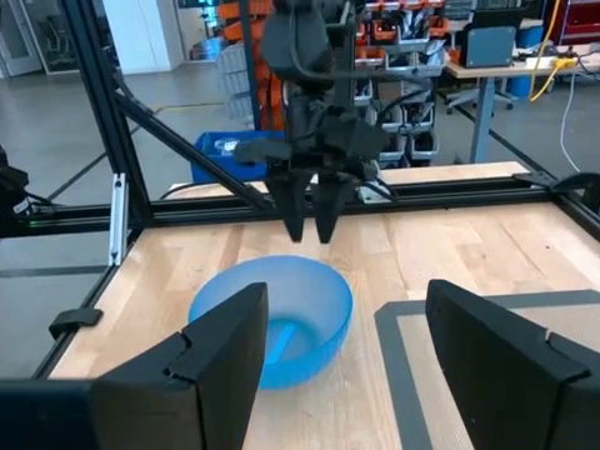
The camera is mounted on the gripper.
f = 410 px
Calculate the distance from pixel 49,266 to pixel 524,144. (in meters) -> 3.5m
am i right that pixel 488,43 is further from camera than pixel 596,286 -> yes
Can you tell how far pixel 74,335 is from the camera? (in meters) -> 0.5m
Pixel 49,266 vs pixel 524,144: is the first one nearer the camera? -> yes
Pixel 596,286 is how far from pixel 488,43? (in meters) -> 2.0m
